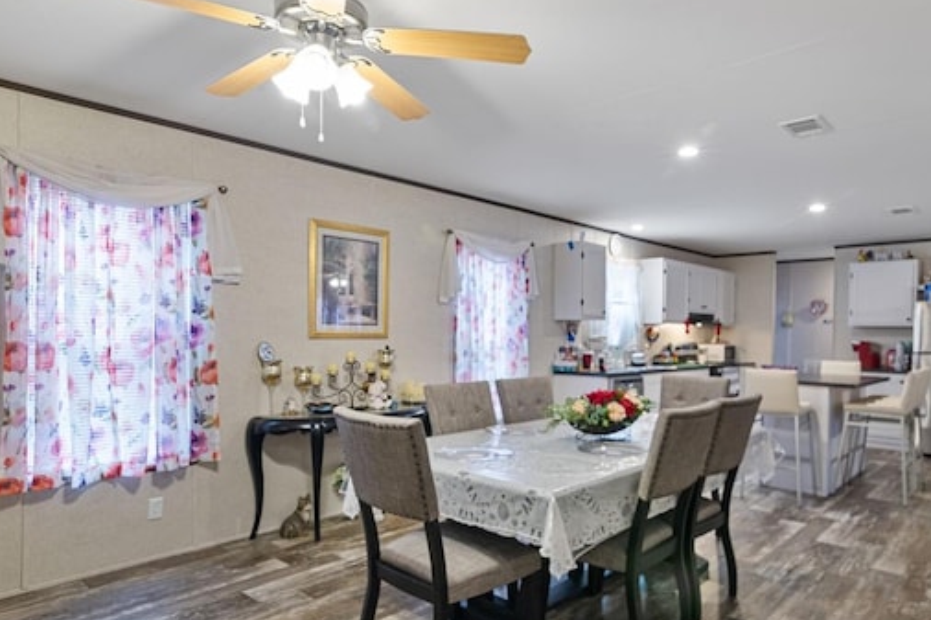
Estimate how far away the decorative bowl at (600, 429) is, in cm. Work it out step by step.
Edges: (570, 427), (632, 424)
Real size: about 29.1 cm
Size in the image = sqrt((632 - 570)^2 + (427 - 424)^2) = 62 px
Focal length: about 610 px
Depth = focal length * real size / size in the image = 610 * 29.1 / 62 = 286.3 cm
